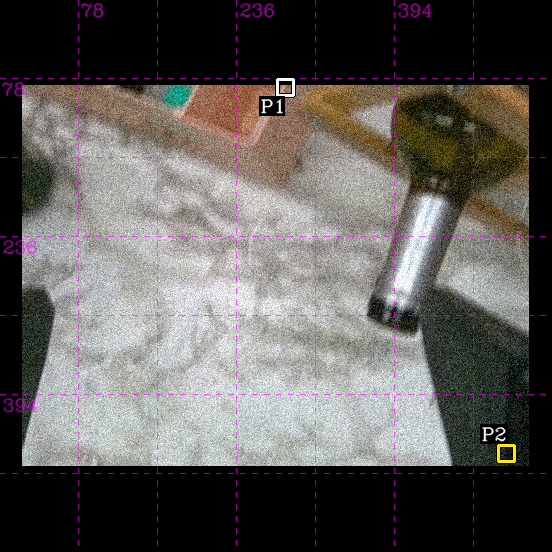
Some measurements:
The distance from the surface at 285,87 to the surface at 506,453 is 36.9 cm.
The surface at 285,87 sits 43.4 cm from the camera.
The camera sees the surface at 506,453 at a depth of 10.3 cm.
